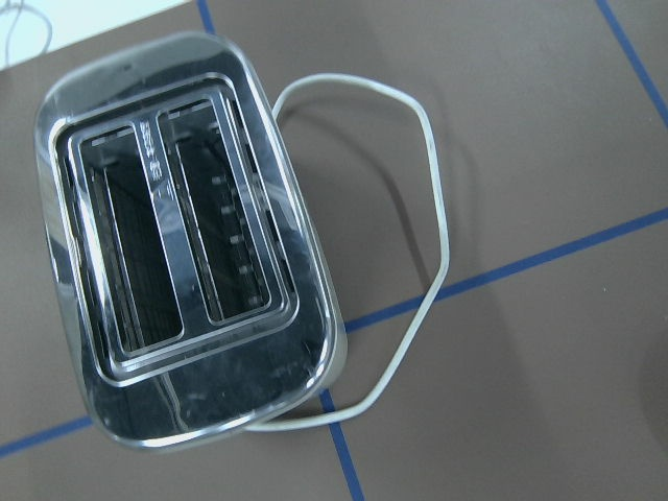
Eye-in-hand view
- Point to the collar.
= Collar not visible
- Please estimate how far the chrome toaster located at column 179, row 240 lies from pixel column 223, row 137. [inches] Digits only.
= 2.9
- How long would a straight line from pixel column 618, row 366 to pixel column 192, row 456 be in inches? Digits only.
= 15.5
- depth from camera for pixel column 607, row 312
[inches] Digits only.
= 17.4
